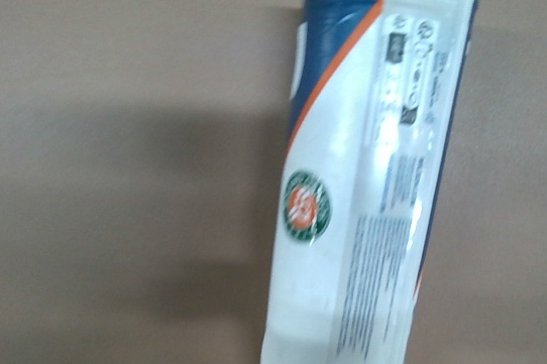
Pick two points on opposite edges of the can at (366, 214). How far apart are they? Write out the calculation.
Actual size ≈ 6.3 cm
Edges: (278, 198), (431, 226)
Size in pixels = √((431 − 278)² + (226 − 198)²) = 156 px
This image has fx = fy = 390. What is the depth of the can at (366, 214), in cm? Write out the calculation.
Depth = focal length × actual size ÷ size in pixels = 390 × 6.3 ÷ 156 = 15.8 cm
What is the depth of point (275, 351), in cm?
17.4
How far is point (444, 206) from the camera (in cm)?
22.5
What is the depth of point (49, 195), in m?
0.228
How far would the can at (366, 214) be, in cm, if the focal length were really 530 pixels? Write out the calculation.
Depth = focal length × actual size ÷ size in pixels = 530 × 6.3 ÷ 156 = 21.4 cm
